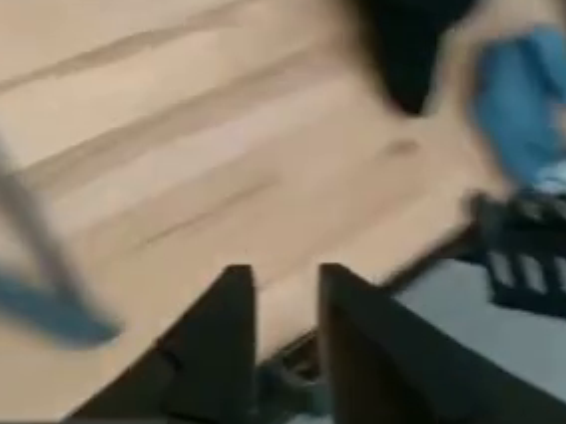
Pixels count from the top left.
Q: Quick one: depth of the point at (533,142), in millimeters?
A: 574 millimeters
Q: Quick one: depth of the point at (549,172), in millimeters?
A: 606 millimeters
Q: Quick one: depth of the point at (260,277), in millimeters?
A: 447 millimeters
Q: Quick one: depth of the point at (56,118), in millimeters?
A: 358 millimeters
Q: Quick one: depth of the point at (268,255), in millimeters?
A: 451 millimeters
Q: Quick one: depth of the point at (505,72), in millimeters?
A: 544 millimeters
